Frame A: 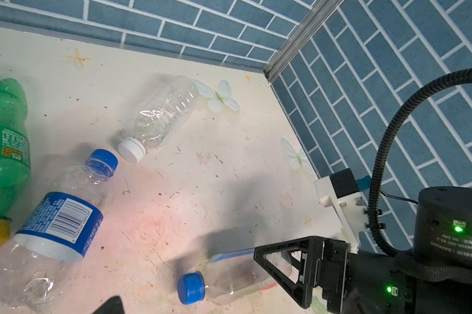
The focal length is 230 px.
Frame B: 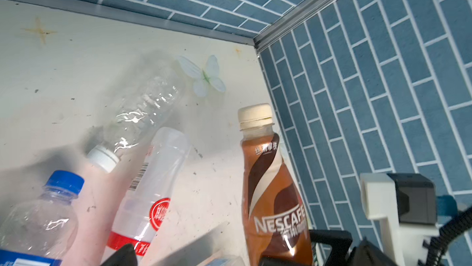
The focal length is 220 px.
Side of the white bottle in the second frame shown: left.
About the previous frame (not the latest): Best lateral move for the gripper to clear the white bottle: right.
